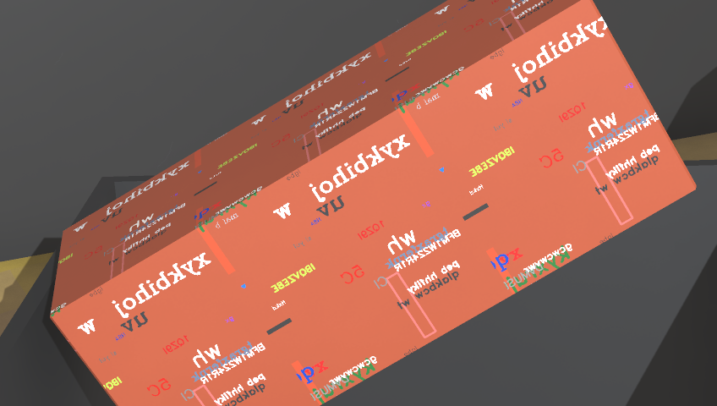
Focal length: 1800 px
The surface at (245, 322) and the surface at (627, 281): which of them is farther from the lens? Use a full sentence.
As for the surface at (245, 322) and the surface at (627, 281), the farther away is the surface at (627, 281).
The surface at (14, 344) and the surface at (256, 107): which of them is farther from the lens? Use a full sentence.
As for the surface at (14, 344) and the surface at (256, 107), the farther away is the surface at (256, 107).
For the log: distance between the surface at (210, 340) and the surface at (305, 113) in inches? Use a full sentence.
The 3D distance between the surface at (210, 340) and the surface at (305, 113) comes to 3.2 inches.
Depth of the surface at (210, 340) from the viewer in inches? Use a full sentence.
The z-distance from the camera to the surface at (210, 340) is 22.3 inches.
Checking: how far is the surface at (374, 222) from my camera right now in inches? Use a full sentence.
The estimated depth of the surface at (374, 222) from the camera is 21.9 inches.
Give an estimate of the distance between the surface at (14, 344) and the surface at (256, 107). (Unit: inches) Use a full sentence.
In the real scene, the surface at (14, 344) and the surface at (256, 107) are separated by 22.3 inches, point to point.
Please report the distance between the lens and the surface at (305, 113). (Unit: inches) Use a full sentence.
The surface at (305, 113) has a depth from the camera of 23.1 inches.
